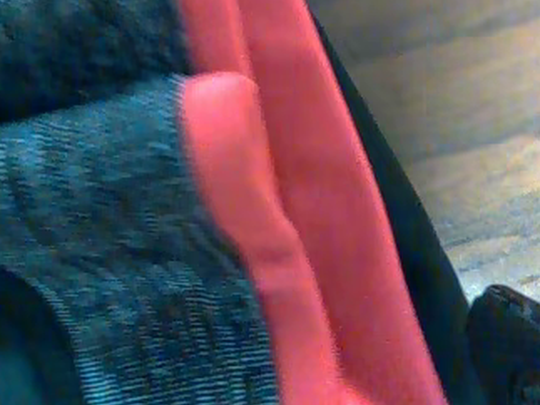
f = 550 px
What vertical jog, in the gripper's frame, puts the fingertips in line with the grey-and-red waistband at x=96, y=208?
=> 0.025 m up in the tool frame.
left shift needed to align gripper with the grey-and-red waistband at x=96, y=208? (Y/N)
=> Y
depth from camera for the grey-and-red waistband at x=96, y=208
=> Depth: 0.081 m.
